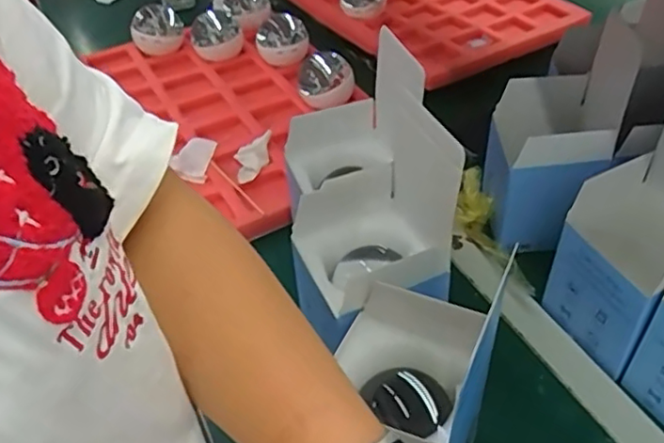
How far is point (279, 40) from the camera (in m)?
0.92
